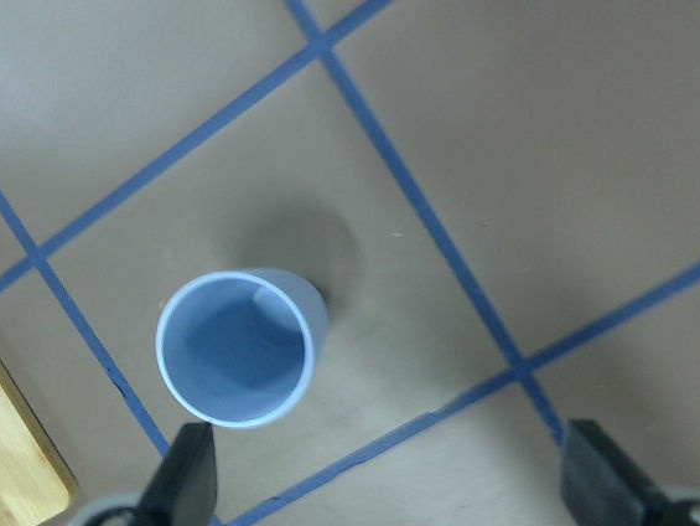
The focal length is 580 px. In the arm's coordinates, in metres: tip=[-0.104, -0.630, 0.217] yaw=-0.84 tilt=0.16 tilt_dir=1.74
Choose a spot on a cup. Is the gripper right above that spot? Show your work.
Cup: pixel (240, 334)
Where the gripper would land: (416, 313)
Error right in the picture ≈ -0.111 m
Error up in the picture ≈ -0.012 m
Picture right, in the arm's axes = (cos(yaw), sin(yaw)) = (cos(-0.84), sin(-0.84)) = (0.667, -0.745)
Picture up, in the arm's axes = (-sin(yaw), cos(yaw)) = (0.745, 0.667)
Move = error right * picture right + error up * picture up = -0.111 * (0.667, -0.745) + (-0.012) * (0.745, 0.667) = (-0.083, 0.075) m
Target = tip + move = (-0.104, -0.630) + (-0.083, 0.075) = (-0.187, -0.555) m
Distance to move = sqrt((-0.083)^2 + 0.075^2) = 0.112 m
Lined up (within 0.02 m)? 0.112 >= 0.02, so no
